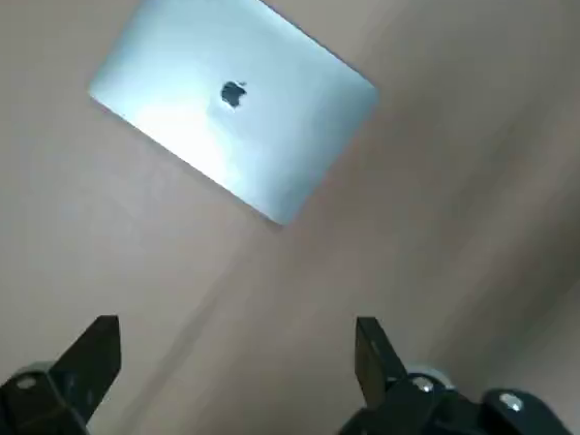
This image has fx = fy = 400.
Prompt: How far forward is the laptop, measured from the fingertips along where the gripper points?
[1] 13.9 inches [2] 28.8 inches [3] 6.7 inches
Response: 1

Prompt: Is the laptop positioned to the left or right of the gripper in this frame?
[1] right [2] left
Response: 2

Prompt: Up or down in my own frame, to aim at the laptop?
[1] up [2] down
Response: 1

